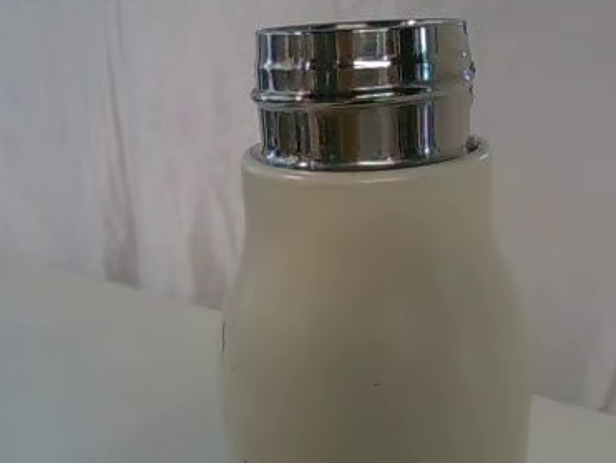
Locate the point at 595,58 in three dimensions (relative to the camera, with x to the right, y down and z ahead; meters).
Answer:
(0.193, -0.116, 0.436)

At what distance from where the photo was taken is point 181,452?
421 mm

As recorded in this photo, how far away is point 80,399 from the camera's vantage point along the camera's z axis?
48.7cm

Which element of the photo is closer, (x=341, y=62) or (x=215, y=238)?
(x=341, y=62)

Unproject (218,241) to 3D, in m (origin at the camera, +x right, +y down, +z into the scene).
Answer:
(-0.091, 0.011, 0.685)

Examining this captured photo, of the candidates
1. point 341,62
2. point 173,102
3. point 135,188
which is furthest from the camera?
point 135,188

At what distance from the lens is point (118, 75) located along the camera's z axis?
700mm

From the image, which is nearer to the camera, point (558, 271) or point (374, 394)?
point (374, 394)

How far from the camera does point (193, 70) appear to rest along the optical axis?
0.644 meters

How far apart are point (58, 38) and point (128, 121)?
0.400 feet

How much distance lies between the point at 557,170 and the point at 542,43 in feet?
0.289

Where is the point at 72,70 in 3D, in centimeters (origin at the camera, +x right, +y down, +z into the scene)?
(-25.2, -17.2, 73.6)

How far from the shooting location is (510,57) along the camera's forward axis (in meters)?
0.468

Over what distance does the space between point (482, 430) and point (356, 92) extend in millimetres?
66

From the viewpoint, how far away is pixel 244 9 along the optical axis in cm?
59.4

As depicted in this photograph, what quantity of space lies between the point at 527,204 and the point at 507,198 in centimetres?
1.6

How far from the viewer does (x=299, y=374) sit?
11.5cm

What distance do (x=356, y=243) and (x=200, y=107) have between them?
0.568 meters

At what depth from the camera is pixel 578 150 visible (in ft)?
1.490

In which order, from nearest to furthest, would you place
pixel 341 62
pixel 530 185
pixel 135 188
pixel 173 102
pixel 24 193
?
pixel 341 62, pixel 530 185, pixel 173 102, pixel 135 188, pixel 24 193

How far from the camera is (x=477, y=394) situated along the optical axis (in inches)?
4.55

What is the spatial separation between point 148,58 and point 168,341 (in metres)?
0.286

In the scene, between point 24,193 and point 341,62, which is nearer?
point 341,62
